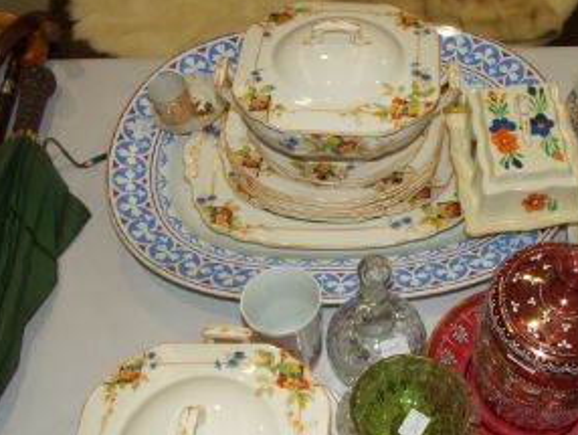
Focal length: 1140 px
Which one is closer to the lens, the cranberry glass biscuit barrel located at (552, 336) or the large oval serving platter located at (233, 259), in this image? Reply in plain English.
The cranberry glass biscuit barrel, I think.
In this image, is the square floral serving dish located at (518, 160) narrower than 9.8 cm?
No
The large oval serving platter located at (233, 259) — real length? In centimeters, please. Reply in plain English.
It measures roughly 46.1 cm.
